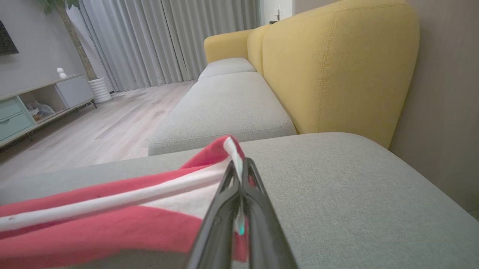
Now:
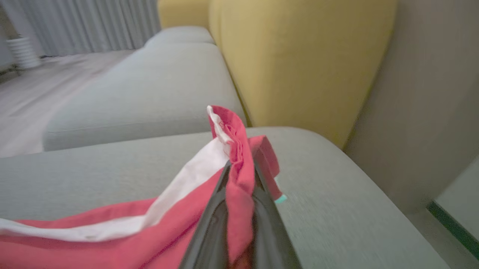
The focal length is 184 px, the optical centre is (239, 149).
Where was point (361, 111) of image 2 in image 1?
[400, 117]
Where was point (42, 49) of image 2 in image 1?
[111, 86]
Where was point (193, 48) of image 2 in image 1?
[242, 77]
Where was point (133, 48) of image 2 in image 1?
[182, 80]
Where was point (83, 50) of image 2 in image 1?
[143, 85]
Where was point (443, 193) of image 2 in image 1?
out of view
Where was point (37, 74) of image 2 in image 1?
[110, 106]
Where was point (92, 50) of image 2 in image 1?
[149, 84]
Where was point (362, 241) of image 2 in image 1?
[401, 195]
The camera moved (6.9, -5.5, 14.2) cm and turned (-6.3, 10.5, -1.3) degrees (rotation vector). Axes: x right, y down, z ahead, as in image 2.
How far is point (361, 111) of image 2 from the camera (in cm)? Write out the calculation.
In image 1: (400, 117)
Lens distortion: small
Corrected for the turn = (400, 117) rotated by (6.3, -10.5, 1.3) degrees = (352, 104)
Shift in x = 352 - 361 = -9 px, too small to triangulate
Depth by eye ≈ 54.0 cm
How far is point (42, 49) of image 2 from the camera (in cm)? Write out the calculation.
In image 1: (111, 86)
Lens distortion: too large to triangulate
Depth by eye ≈ 271.6 cm
